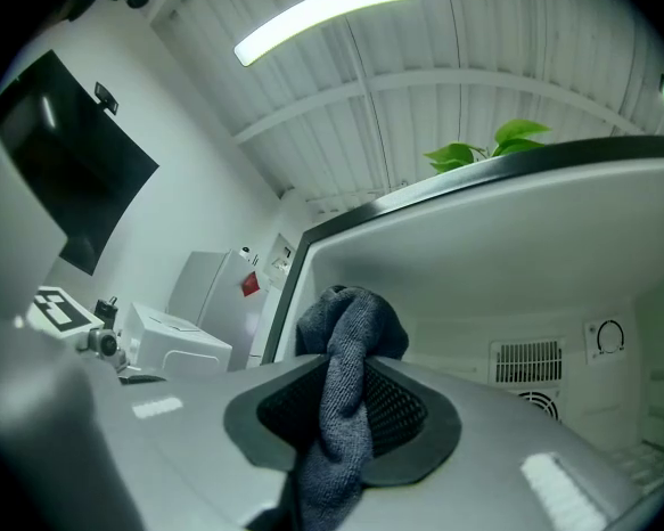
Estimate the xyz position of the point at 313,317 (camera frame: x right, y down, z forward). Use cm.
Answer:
(-1.3, 3.6, 11.7)

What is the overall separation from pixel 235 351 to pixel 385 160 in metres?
2.29

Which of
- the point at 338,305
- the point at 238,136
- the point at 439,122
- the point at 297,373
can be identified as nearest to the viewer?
the point at 297,373

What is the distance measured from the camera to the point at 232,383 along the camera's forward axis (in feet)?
0.17

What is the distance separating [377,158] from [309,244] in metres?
1.81

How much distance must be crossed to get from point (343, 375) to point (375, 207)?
0.351 ft

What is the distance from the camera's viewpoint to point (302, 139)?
1688 mm

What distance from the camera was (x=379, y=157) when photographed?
1.53 meters

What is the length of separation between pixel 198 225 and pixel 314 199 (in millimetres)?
1634

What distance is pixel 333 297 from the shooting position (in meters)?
0.12

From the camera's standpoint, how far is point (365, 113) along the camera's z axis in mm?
1288

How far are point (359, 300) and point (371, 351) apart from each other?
3.4 centimetres

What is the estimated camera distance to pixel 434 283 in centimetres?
13.3

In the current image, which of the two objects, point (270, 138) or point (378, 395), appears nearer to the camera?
point (378, 395)

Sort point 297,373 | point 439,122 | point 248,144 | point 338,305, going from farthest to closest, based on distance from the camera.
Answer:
1. point 248,144
2. point 439,122
3. point 338,305
4. point 297,373

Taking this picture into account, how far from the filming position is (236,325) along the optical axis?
1.14 metres

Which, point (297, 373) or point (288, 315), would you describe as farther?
point (288, 315)

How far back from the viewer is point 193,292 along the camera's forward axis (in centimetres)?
103.9

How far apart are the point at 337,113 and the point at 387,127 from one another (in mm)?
497

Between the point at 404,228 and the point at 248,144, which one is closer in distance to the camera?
the point at 404,228

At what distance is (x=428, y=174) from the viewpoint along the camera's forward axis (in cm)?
166.1

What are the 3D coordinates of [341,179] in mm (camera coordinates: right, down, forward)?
(106, -1107, 2086)

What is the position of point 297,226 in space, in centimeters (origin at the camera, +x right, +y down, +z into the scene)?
(-49.8, -57.0, 246.0)
